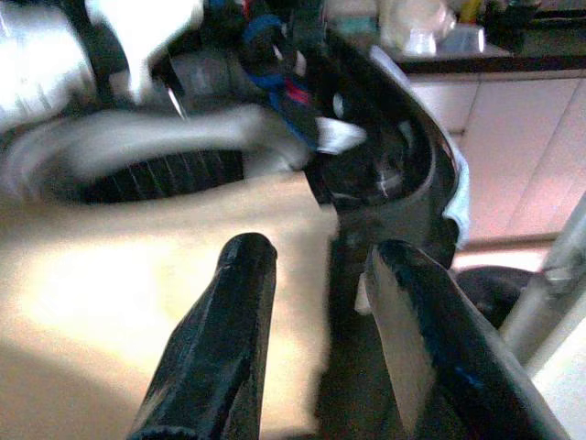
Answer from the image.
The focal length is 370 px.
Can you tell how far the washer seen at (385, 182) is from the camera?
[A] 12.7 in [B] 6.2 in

A

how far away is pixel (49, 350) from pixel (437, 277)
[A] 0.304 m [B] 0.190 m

A

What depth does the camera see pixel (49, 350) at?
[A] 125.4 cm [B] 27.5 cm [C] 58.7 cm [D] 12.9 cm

B

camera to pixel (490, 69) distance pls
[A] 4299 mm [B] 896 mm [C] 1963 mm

B

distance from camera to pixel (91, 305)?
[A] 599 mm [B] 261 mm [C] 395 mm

B

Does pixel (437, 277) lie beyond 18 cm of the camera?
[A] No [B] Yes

A

